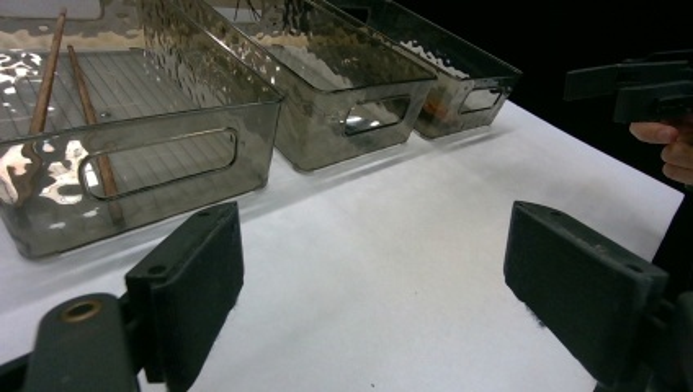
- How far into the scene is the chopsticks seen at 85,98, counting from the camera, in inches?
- 11.5in
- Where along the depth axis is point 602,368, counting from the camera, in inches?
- 2.7in
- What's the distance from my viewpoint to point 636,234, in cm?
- 37.4cm
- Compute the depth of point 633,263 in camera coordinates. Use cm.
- 6.6cm
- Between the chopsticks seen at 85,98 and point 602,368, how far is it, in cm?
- 36.4cm
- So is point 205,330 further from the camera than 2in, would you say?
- Yes
